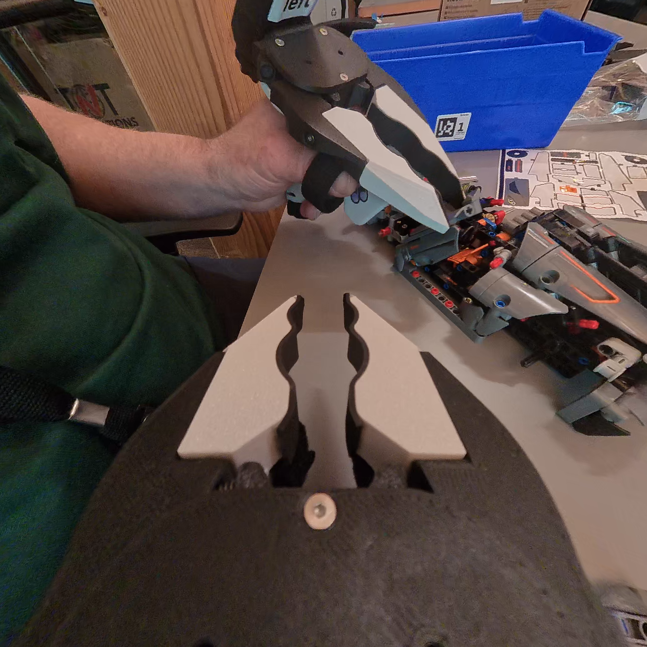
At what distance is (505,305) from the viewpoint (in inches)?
6.66

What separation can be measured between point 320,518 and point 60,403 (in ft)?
0.424

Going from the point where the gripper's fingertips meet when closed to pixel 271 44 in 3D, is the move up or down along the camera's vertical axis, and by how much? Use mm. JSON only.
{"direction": "up", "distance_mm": 151}

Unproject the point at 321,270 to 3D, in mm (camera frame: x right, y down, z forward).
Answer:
(-1, -51, 261)

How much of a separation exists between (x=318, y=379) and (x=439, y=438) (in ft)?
0.433

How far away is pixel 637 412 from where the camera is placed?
13.6 cm

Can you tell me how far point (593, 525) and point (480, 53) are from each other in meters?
0.417

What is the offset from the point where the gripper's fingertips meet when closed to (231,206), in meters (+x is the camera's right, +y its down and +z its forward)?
(-0.089, -0.097, 0.107)

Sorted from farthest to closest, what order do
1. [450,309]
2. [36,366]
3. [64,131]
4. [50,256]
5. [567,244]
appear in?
1. [64,131]
2. [450,309]
3. [567,244]
4. [50,256]
5. [36,366]

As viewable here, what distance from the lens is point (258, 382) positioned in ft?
0.266

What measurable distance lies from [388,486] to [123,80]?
9.458 feet

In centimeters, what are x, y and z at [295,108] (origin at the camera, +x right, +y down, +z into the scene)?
(-1.6, -12.4, 15.6)

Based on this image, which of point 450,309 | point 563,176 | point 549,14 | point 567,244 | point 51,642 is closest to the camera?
point 51,642

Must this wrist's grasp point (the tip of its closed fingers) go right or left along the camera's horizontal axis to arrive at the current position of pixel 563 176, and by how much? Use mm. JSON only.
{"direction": "right", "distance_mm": 279}

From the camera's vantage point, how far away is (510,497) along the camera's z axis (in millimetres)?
55

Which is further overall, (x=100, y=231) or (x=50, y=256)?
(x=100, y=231)

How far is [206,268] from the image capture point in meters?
0.354

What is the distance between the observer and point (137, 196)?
0.266 meters

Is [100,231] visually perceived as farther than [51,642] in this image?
Yes

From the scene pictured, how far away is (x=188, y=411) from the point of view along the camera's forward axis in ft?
0.237

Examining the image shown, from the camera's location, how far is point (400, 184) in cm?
16.2

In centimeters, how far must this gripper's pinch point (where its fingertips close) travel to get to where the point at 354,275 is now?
10.9

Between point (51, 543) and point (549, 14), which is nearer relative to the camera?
point (51, 543)

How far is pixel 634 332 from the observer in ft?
0.447

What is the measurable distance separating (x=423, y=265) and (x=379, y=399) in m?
0.170

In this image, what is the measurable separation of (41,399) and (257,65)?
0.209 metres

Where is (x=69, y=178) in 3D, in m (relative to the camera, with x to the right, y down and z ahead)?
(-0.230, -0.131, 0.246)
